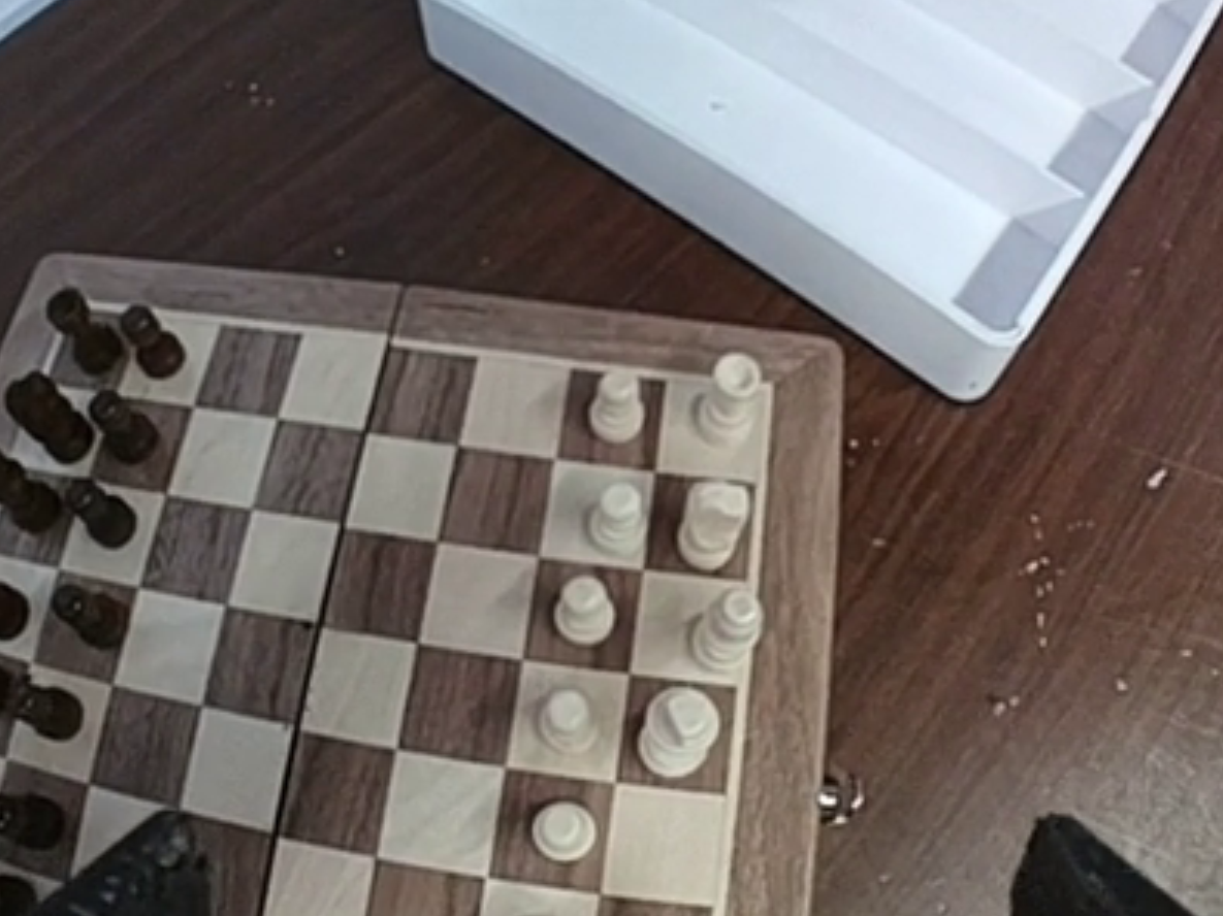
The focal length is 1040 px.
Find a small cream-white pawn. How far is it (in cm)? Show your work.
Pixel: (722, 632)
Endpoints: (698, 661), (758, 602)
Size in pixels = sqrt((758 - 698)^2 + (661 - 602)^2) = 84 px
Real size: about 2.3 cm
Distance from the camera = focal length * real size / size in pixels = 1040 * 2.3 / 84 = 28.5 cm
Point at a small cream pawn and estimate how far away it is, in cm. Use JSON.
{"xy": [586, 617], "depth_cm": 26.5}
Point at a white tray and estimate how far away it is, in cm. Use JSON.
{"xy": [744, 60], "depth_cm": 42.0}
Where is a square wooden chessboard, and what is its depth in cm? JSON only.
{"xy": [379, 468], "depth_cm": 30.5}
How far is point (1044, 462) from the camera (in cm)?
33.3
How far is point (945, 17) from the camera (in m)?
0.432
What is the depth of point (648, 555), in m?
0.293
